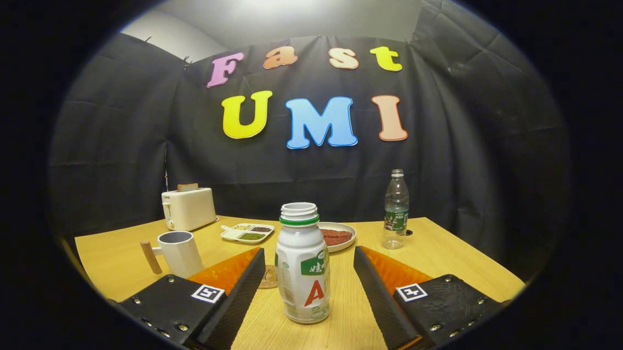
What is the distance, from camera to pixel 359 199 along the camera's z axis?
0.785 metres

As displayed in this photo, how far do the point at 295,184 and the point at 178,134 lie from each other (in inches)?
32.30

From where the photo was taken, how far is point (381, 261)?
112mm

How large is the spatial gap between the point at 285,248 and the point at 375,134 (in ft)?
2.495

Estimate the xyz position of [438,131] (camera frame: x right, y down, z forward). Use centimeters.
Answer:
(63.0, -25.3, 70.6)

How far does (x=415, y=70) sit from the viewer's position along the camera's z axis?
0.734 metres

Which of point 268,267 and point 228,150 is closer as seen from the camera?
point 268,267

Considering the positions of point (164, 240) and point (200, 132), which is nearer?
point (164, 240)

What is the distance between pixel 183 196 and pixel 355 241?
589 millimetres

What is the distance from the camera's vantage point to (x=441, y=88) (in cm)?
69.6

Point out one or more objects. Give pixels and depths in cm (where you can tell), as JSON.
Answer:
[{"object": "white mug", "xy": [179, 252], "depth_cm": 21.7}, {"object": "clear plastic water bottle", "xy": [395, 210]}, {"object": "white toaster", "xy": [188, 206], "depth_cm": 53.2}, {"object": "round brown coaster", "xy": [269, 276], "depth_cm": 28.0}, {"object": "white juice bottle", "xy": [303, 266], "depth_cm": 14.2}, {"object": "wooden table", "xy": [450, 260], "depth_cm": 26.1}]

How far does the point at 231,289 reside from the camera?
0.241 ft

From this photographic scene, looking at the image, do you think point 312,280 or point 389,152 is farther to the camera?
point 389,152

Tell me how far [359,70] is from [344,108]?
294 millimetres

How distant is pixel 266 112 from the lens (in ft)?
2.722

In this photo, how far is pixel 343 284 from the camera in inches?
10.48

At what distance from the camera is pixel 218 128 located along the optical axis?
0.858 metres

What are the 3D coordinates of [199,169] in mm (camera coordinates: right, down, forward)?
(-628, -41, 869)
